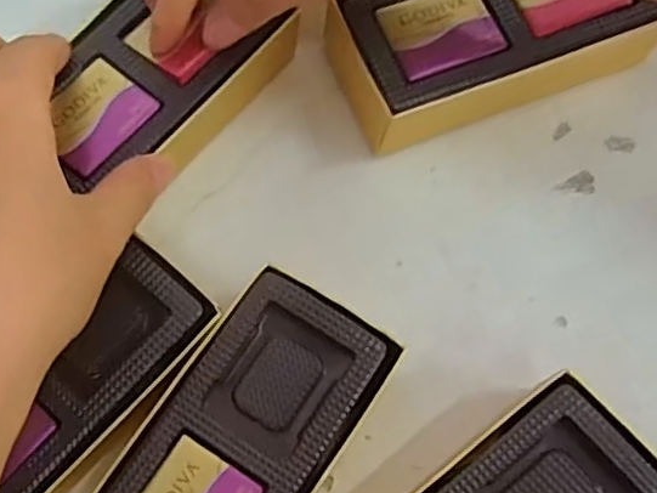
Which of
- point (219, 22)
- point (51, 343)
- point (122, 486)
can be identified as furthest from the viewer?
point (219, 22)

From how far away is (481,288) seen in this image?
0.281 meters

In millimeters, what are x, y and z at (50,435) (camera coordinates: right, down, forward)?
(-88, 60, 215)

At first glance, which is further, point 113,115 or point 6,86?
point 113,115

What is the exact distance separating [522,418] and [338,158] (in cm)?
12.2

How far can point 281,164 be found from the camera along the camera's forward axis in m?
0.290

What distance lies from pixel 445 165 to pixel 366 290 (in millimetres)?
59

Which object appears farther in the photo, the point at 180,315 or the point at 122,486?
the point at 180,315

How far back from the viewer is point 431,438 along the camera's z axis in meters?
0.262

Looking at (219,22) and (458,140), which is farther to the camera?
(458,140)

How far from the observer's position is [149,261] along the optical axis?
0.238 meters

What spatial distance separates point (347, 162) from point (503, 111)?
6.5 centimetres

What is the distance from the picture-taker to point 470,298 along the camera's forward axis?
0.916 feet

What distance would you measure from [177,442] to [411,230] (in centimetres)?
12.4

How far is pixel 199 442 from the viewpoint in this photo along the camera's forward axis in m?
0.220

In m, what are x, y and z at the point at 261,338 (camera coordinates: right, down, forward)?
(-0.023, 0.031, 0.240)

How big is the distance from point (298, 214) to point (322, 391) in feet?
0.260

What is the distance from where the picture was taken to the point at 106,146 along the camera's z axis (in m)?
0.255

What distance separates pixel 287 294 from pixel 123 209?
2.35 inches

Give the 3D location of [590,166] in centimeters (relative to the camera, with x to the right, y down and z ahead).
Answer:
(10.0, -2.9, 30.3)

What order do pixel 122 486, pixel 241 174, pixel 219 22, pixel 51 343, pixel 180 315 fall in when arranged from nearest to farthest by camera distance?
pixel 51 343, pixel 122 486, pixel 180 315, pixel 219 22, pixel 241 174

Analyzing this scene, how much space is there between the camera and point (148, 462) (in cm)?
21.6

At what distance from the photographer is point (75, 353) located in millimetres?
236
